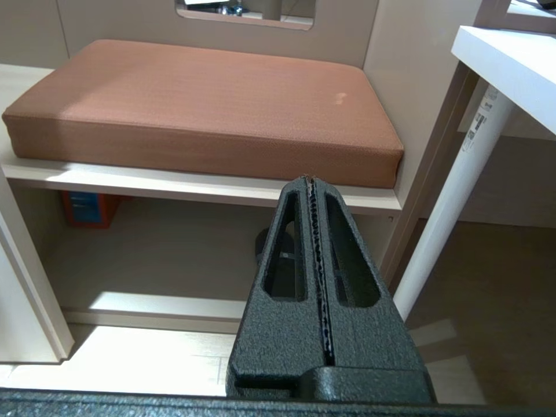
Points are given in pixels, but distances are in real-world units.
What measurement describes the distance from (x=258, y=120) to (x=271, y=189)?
0.400ft

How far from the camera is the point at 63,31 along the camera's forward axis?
0.876 m

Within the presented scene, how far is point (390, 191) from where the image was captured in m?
0.676

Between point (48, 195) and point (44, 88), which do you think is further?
point (48, 195)

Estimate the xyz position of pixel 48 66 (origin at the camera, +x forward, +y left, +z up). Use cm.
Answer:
(91.0, 57.3, 35.4)

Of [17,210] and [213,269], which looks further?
[213,269]

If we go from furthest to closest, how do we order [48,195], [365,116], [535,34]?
[48,195], [365,116], [535,34]

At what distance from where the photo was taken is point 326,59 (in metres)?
0.954

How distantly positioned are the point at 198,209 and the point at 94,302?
376 millimetres

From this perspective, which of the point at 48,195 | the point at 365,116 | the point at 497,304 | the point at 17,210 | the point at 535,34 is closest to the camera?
the point at 535,34

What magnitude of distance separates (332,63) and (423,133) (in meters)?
0.446

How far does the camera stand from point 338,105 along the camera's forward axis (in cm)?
73.0

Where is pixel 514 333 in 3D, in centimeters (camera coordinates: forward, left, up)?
(94.8, -60.4, -32.1)

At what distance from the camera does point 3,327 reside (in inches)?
27.25

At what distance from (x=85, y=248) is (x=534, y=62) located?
0.966 meters

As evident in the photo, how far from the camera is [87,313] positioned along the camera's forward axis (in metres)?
0.816

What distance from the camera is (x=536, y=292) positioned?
106.2cm

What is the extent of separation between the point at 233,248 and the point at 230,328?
21.7 centimetres

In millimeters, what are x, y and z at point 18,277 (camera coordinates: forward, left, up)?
(610, 436, -116)

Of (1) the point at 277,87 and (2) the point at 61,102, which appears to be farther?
(1) the point at 277,87

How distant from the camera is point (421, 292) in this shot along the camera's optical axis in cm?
100.8

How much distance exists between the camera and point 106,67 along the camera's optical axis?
0.746m

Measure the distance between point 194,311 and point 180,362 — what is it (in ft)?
0.366
